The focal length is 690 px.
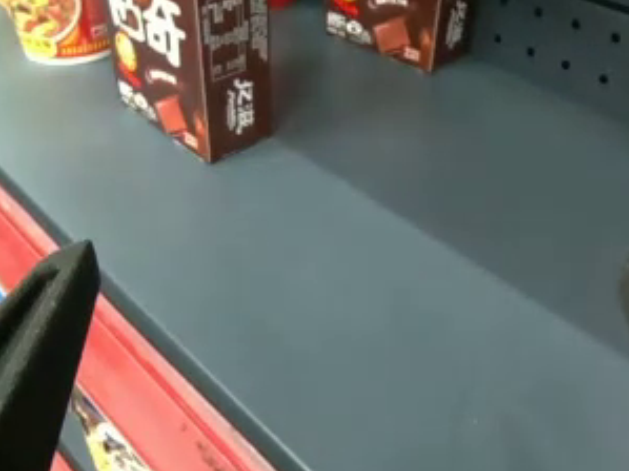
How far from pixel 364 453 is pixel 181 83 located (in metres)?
0.217

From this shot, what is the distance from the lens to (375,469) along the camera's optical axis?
23.4 cm

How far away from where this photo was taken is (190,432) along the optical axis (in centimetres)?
26.6

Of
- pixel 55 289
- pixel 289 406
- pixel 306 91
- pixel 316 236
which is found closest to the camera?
pixel 55 289

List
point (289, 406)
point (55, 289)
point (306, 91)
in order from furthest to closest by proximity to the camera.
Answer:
point (306, 91) → point (289, 406) → point (55, 289)

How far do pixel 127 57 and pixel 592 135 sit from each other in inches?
10.44

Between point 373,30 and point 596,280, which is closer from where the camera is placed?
point 596,280

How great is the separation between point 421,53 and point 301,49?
8.2cm

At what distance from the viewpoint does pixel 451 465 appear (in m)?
0.235

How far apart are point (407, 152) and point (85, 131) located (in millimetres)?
185

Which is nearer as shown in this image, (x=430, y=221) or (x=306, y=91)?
(x=430, y=221)

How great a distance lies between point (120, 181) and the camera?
366 mm

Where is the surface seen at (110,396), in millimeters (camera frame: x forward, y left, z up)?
(305, 91, -72)

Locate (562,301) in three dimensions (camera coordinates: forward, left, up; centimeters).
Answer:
(29.5, -10.7, -2.9)

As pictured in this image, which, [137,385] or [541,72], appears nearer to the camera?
[137,385]

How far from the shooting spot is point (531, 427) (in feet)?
0.808

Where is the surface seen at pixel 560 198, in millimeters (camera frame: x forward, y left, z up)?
(351, -124, 18)

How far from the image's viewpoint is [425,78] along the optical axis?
456 millimetres

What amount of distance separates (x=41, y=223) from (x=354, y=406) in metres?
0.194

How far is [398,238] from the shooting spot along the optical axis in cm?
32.9

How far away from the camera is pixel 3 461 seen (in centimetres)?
8.3

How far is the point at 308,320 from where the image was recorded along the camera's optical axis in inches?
11.39

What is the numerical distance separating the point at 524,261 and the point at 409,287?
0.056 metres
